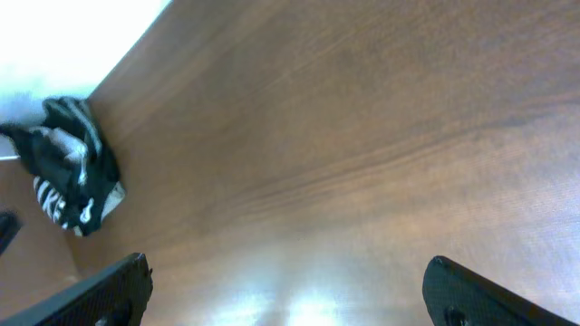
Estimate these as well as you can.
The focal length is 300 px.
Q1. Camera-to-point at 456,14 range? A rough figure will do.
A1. Roughly 31 cm from the viewpoint.

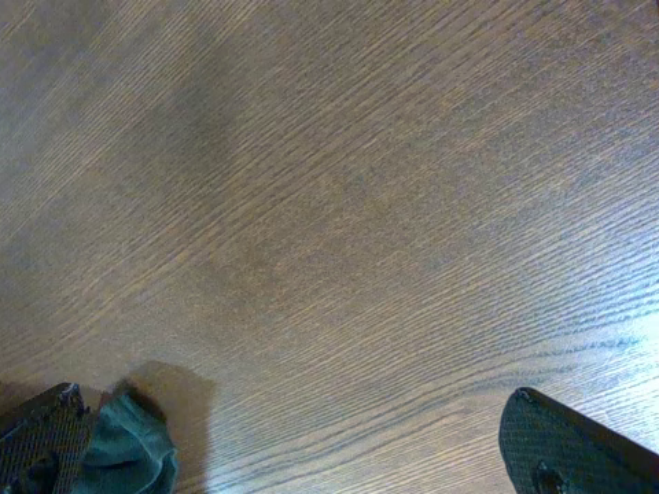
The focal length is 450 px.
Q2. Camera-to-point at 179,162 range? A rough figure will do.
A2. Roughly 30 cm from the viewpoint.

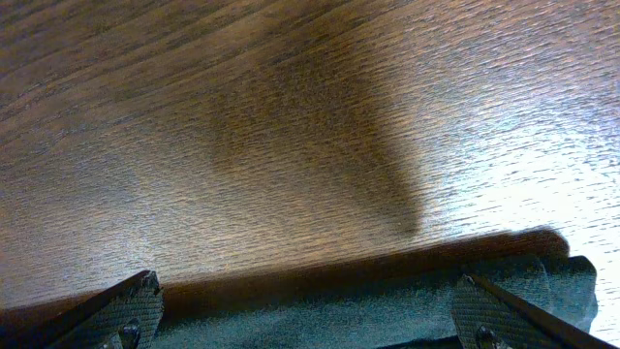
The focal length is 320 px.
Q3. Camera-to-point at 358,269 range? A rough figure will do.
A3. Roughly 12 cm from the viewpoint.

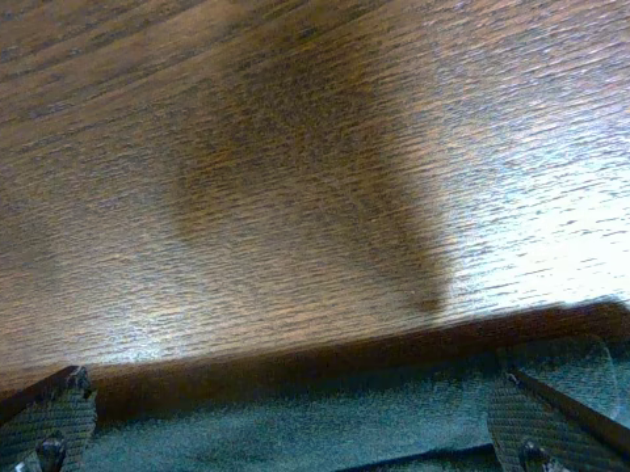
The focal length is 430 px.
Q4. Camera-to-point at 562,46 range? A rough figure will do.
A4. Roughly 8 cm from the viewpoint.

